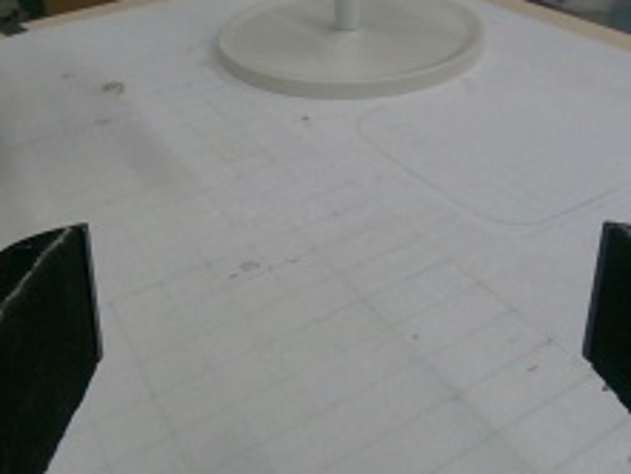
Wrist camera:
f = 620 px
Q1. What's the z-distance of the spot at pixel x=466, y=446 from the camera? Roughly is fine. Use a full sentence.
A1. The spot at pixel x=466, y=446 has a depth from the camera of 21 cm.

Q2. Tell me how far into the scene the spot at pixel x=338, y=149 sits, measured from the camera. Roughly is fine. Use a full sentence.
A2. The estimated depth of the spot at pixel x=338, y=149 from the camera is 37 cm.

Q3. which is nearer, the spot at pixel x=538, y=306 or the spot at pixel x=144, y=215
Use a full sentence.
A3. Depth-wise, of the spot at pixel x=538, y=306 and the spot at pixel x=144, y=215, the nearer is the spot at pixel x=538, y=306.

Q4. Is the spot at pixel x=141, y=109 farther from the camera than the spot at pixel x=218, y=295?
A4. yep

